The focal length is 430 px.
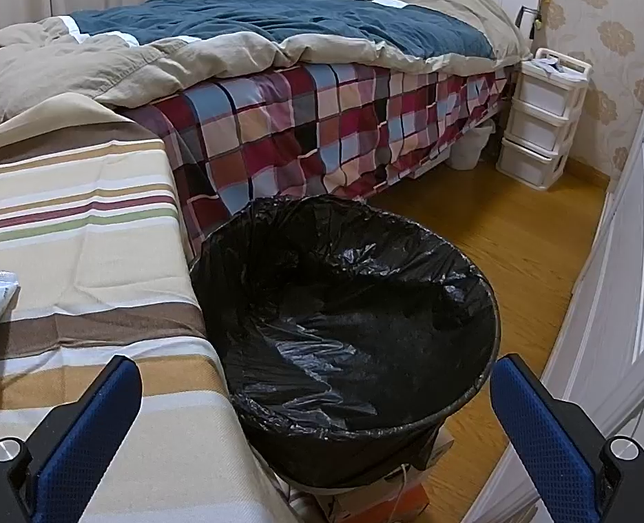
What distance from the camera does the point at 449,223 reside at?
142.2cm

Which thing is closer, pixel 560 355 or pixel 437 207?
pixel 560 355

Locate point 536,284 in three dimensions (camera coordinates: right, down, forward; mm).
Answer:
(666, 76, 1199)

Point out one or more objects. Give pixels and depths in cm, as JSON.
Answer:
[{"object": "black-lined bin", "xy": [350, 321], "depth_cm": 43.9}, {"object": "box", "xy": [385, 507], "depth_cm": 57.0}]

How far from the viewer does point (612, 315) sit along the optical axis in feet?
1.608

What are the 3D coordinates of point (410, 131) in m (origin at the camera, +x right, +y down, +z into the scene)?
(0.238, -0.346, 1.080)

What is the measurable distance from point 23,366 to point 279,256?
0.293m

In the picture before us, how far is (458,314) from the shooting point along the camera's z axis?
0.366m

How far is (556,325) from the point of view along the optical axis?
1064mm

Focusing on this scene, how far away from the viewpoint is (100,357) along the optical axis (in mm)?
193

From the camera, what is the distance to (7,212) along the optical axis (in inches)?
11.34

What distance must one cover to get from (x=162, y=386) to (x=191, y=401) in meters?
0.017

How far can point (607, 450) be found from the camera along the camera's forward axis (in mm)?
64

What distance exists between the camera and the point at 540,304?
113.4cm

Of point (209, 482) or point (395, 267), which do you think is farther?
point (395, 267)

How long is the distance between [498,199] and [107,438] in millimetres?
1683

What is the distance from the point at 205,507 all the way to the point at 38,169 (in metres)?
0.358

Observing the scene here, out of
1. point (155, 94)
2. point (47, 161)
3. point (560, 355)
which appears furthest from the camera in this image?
point (560, 355)
